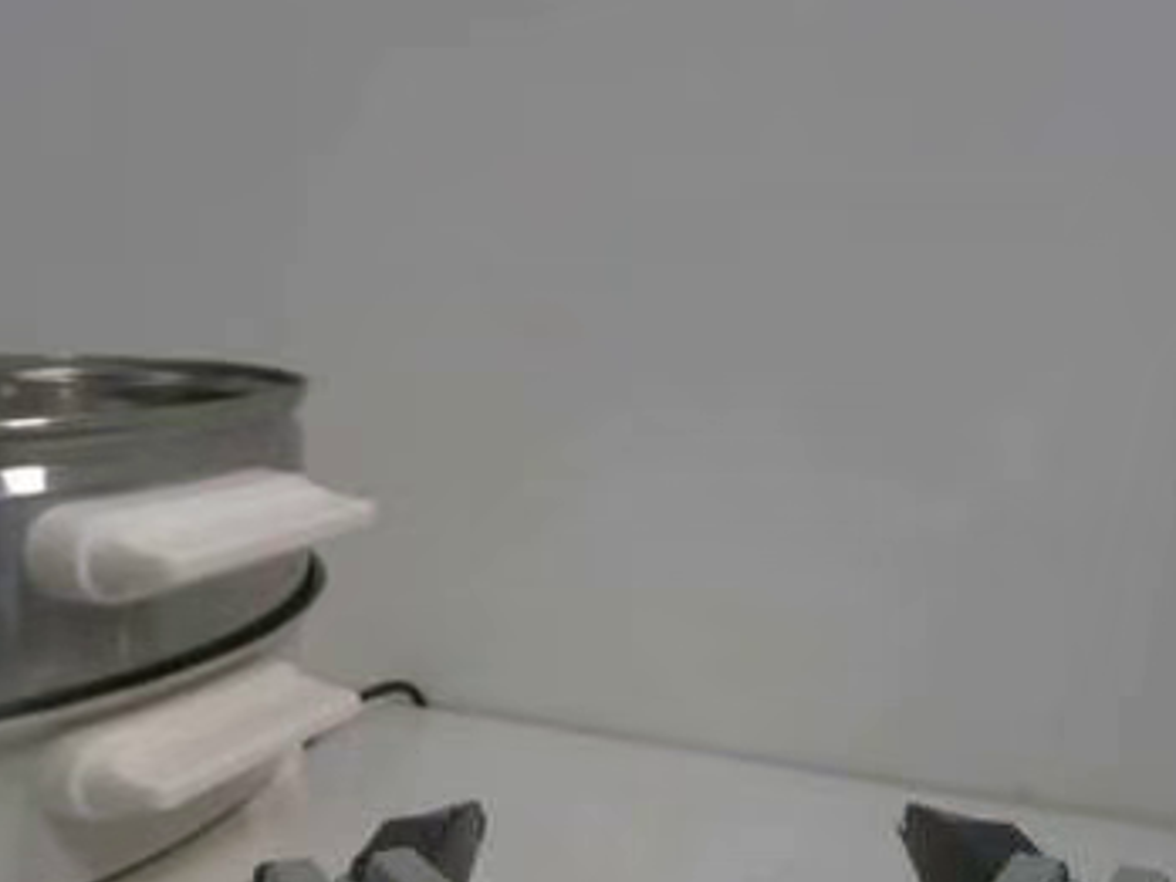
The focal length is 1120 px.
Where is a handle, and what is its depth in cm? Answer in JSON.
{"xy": [133, 545], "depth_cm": 26.8}
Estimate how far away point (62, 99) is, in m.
0.714
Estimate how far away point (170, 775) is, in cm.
27.9
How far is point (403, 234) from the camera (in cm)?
64.7
